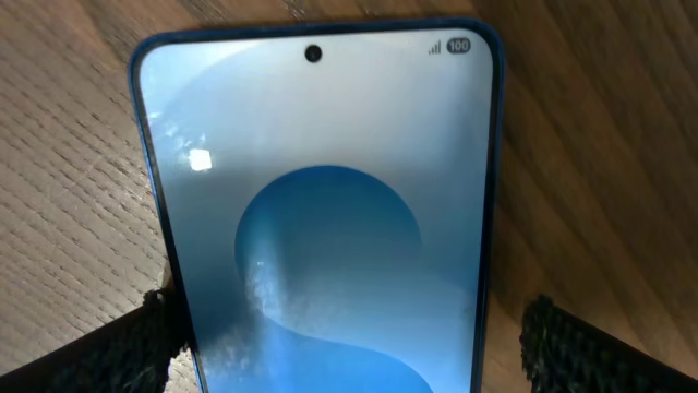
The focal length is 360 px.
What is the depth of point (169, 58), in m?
0.071
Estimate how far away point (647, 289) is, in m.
0.097
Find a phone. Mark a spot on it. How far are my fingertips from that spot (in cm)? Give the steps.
Where the fingertips would meet: pixel (348, 322), depth ~ 9.5 cm
Phone: pixel (321, 126), depth ~ 7.5 cm
Forward = object depth - fingertip depth = 7.5 - 9.5 = -2.0 cm
Right of the fingertips ~ -0.6 cm
Down from the fingertips ~ -4.9 cm
Straight-line distance = sqrt(forward**2 + right**2 + down**2) = sqrt((-2.0)**2 + (-0.6)**2 + (-4.9)**2) = 5.3 cm
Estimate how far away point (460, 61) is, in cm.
7.3
